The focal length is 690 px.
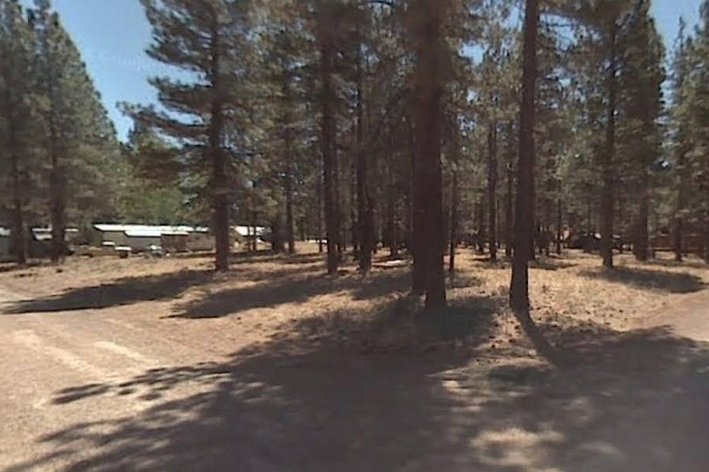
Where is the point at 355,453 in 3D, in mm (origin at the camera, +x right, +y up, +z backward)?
(6, -1694, -5346)

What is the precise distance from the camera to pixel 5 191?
109ft

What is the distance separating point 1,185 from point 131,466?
107ft

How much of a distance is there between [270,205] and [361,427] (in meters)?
24.8

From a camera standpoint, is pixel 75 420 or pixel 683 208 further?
pixel 683 208

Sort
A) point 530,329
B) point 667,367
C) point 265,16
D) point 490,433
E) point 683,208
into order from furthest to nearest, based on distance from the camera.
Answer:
point 683,208 → point 265,16 → point 530,329 → point 667,367 → point 490,433

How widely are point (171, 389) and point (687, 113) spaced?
3161cm

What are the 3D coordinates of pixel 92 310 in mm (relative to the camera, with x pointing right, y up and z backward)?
(-6297, -1789, -16300)

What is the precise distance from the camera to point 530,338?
433 inches

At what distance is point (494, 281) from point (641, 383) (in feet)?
33.5

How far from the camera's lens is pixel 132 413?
6.62 meters

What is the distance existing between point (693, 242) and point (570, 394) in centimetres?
4579

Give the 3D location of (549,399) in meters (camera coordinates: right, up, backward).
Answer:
(2.02, -1.70, -7.18)

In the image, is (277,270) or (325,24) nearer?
(325,24)

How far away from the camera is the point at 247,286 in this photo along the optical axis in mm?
20551

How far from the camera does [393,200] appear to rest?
1216 inches

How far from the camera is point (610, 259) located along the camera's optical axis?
84.1 ft

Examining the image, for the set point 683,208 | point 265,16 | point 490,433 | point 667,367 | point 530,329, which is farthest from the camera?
point 683,208

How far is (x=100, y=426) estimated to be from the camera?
6171 millimetres

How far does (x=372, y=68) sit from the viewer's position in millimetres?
16547

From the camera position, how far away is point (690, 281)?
2060 cm

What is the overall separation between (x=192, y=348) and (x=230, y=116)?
14.7 meters

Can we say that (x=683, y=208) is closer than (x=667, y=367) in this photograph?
No
